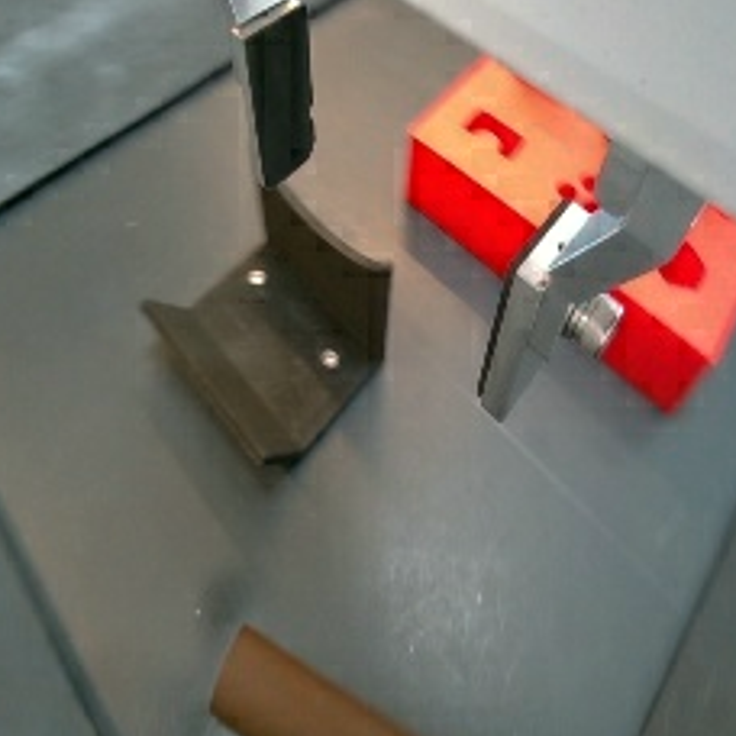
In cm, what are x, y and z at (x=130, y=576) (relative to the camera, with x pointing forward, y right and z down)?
(28.2, -13.4, 8.8)

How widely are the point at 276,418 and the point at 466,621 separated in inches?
5.66

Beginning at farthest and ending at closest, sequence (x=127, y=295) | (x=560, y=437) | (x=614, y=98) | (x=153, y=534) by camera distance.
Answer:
(x=127, y=295), (x=560, y=437), (x=153, y=534), (x=614, y=98)

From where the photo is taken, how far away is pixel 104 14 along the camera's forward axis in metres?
0.423

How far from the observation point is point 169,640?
26.9 cm

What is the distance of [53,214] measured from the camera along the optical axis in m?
0.397

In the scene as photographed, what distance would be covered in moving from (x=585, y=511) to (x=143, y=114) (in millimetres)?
430

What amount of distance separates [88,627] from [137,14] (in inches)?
15.12

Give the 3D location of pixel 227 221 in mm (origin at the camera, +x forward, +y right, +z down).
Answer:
(400, -113, -89)

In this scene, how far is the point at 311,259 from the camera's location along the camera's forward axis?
0.341 m

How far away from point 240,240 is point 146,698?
243 millimetres

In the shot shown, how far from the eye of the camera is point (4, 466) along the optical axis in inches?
12.08

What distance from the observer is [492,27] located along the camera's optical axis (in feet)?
0.233

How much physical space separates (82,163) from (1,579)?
0.898ft

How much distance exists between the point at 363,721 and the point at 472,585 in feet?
0.280

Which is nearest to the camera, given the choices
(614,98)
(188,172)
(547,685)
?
(614,98)

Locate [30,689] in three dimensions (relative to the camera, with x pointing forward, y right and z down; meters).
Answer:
(0.239, -0.162, 0.116)

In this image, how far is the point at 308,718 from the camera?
234 mm

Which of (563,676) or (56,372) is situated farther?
(56,372)

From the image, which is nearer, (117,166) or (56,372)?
(56,372)

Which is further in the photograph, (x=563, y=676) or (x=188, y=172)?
(x=188, y=172)

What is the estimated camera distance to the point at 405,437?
324mm

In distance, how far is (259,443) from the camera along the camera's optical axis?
280 mm
